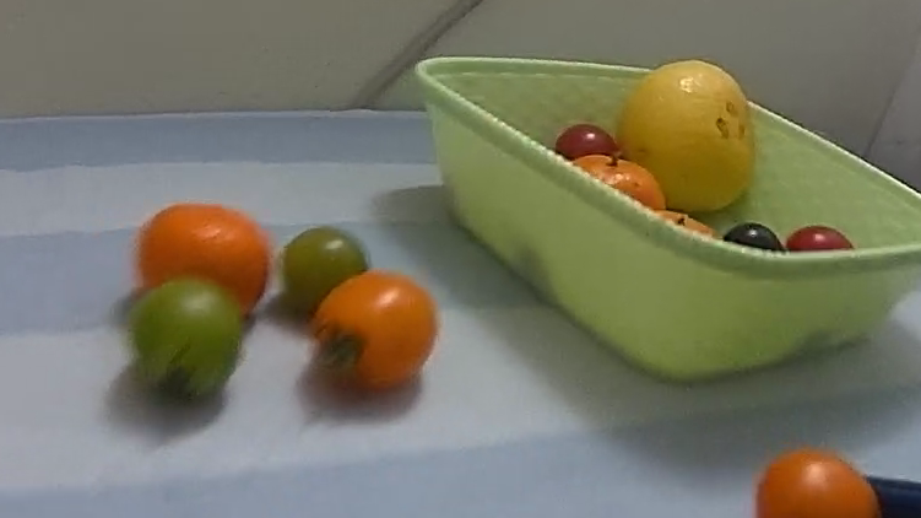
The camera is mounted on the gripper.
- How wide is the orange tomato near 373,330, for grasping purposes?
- 3.0 cm
